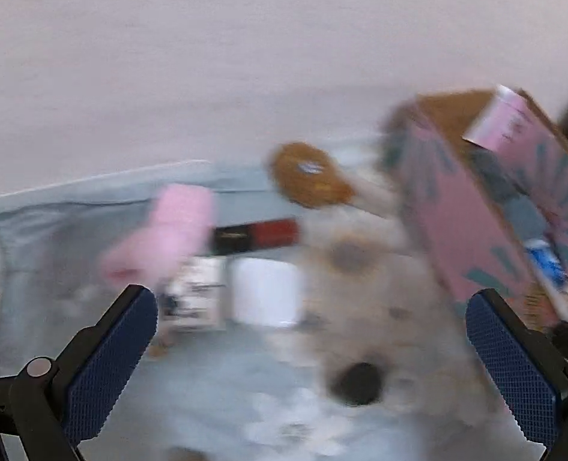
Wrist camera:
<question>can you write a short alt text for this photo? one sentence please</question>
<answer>a blurry wrist-camera view of a robot gripper over a floral cloth with several small objects and a patterned box on it.</answer>
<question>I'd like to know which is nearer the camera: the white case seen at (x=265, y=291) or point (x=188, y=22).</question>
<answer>Point (x=188, y=22).</answer>
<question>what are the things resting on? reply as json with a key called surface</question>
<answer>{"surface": "pale blue floral cloth"}</answer>
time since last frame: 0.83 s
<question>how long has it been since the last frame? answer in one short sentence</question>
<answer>it has been 0.83 s since the last frame.</answer>
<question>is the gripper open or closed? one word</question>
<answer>open</answer>
